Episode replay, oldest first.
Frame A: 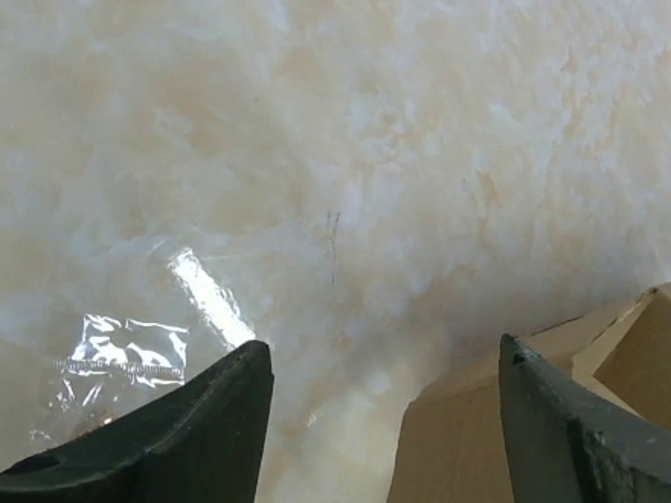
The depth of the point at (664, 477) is 2.4 inches.
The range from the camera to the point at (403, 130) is 12.3 inches.
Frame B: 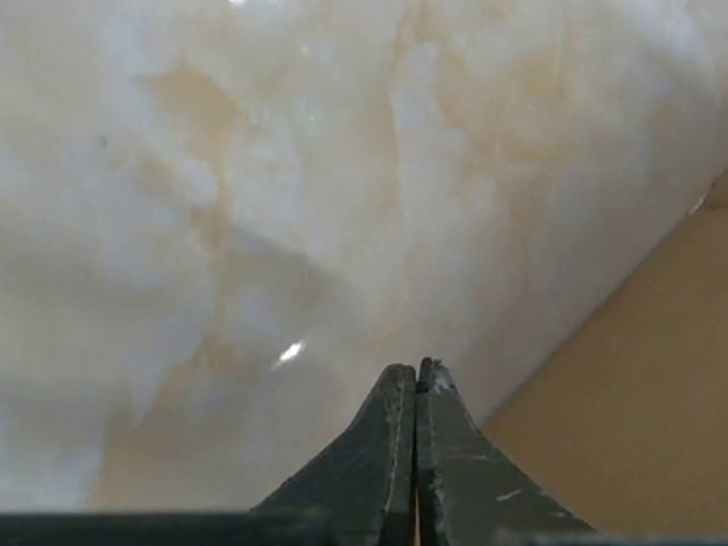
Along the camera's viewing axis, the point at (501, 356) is 7.8 inches out.
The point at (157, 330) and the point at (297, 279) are 1.2 inches apart.
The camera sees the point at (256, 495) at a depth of 7.0 inches.
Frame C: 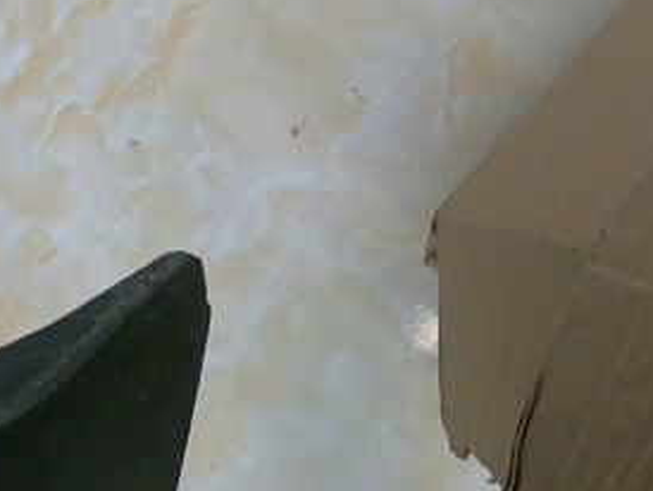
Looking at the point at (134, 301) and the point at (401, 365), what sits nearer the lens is the point at (134, 301).
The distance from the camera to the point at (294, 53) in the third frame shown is 12.1 inches.
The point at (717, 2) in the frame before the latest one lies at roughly 8.1 inches from the camera.
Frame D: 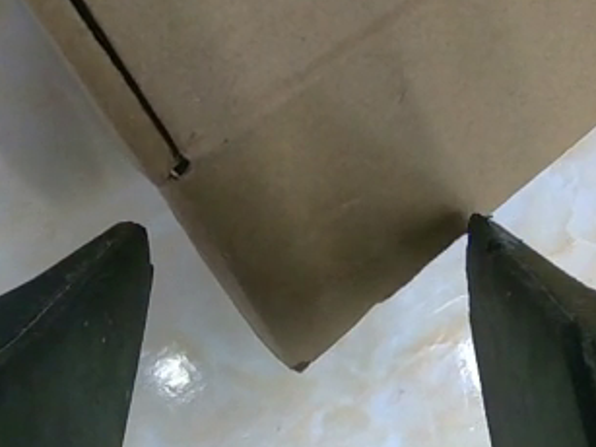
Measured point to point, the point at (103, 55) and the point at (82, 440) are 2.1 inches apart.
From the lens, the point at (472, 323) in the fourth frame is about 5.7 inches away.
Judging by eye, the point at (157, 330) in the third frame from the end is 6.4 inches from the camera.
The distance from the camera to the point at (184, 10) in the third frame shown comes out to 12.4 inches.
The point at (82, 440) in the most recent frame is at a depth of 4.3 inches.
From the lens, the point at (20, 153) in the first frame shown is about 8.4 inches away.
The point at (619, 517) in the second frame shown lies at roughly 5.6 inches from the camera.
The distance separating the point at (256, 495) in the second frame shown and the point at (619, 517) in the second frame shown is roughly 3.2 inches.
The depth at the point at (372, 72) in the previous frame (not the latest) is 11.9 inches.
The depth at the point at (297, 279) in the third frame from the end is 6.8 inches.
